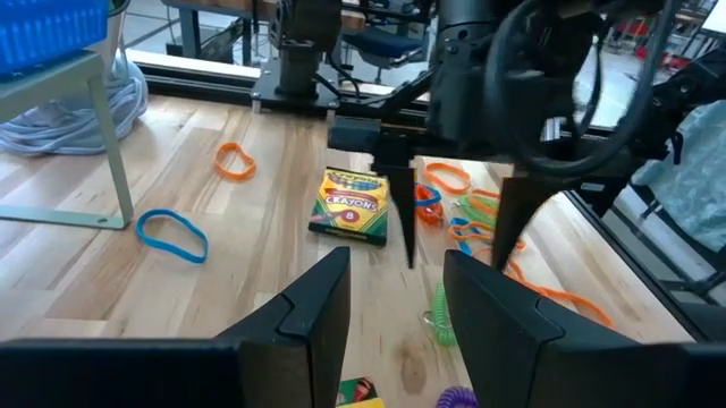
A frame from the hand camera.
> Would the blue basket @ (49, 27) remain out ahead of the end effector after it moves 10 inches forward?
no
> For alignment with the blue basket, how much vertical motion in the tool frame does the gripper need, in inches? Reply in plain English.
Move 3.1 inches up.
> How big is the sideways gap from the hand to the blue basket, and which way, in inches? Reply in plain English.
7.2 inches left, more or less.
